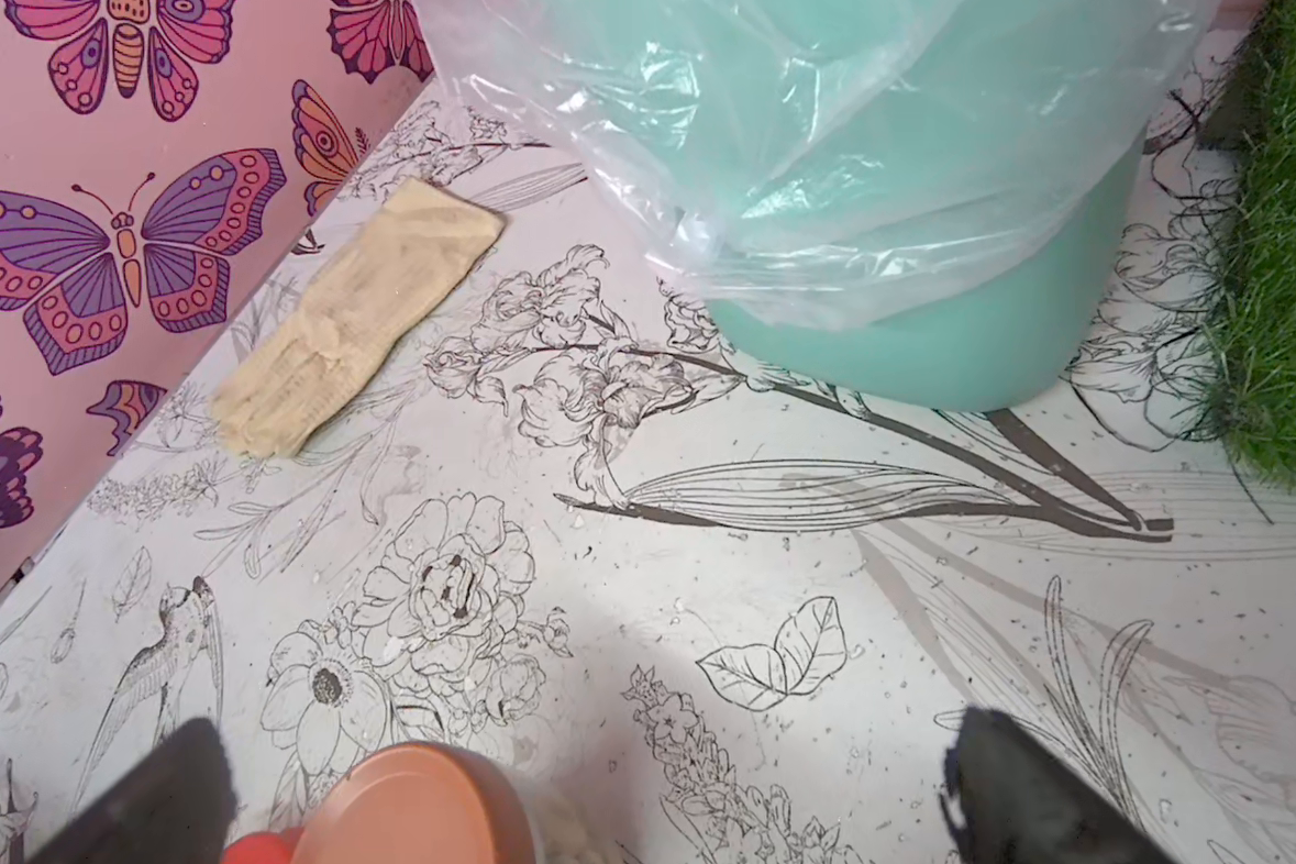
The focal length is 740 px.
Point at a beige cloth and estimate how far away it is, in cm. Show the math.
Location: (412, 253)
Edge pixels: (232, 449), (460, 200)
Span in the image = sqrt((460 - 232)^2 + (449 - 200)^2) = 338 px
Actual span: about 24.4 cm
Depth = focal length * actual span / span in the image = 740 * 24.4 / 338 = 53.4 cm
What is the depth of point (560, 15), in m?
0.21
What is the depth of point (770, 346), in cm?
37.7
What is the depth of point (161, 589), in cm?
50.3
